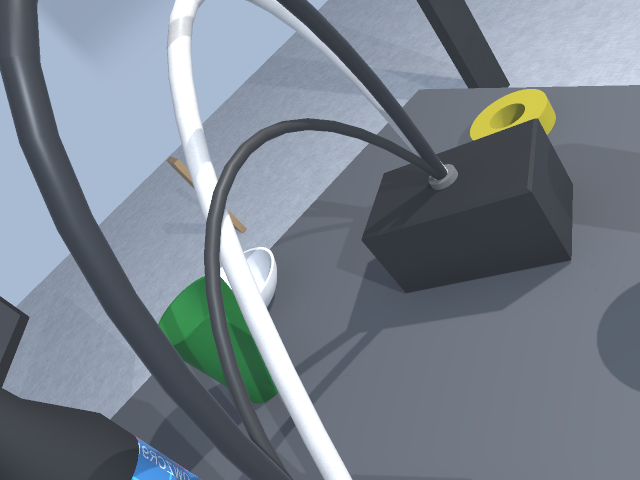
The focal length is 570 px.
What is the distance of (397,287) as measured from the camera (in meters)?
0.45

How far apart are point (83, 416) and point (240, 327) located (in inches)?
5.74

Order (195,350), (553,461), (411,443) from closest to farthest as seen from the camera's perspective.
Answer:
(553,461) → (411,443) → (195,350)

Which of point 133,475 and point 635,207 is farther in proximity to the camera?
point 635,207

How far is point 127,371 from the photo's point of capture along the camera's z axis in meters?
2.50

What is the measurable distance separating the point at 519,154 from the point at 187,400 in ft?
0.91

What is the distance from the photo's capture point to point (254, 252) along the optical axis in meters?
0.58

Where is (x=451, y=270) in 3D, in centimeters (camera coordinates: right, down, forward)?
(9.3, 2.2, 40.2)

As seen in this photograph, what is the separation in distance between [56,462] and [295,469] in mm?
167

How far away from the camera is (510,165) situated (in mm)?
356

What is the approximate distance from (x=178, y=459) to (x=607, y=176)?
0.40 metres

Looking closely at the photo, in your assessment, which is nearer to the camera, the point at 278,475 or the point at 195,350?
the point at 278,475

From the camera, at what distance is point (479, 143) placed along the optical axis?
395mm

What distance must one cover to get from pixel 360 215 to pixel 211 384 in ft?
0.70

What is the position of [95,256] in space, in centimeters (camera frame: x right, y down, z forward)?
(-5.5, 0.4, 13.9)

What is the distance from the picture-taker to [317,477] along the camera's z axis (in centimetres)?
36.9

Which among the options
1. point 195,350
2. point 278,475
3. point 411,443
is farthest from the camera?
point 195,350

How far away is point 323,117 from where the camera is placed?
10.357 feet

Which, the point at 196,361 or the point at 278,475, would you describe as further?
the point at 196,361

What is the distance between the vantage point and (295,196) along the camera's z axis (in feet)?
8.76

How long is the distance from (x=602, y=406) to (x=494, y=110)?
29.6cm

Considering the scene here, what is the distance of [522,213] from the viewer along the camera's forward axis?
34.4 cm

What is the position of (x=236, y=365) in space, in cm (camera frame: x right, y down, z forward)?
(-3.2, 4.9, 22.0)
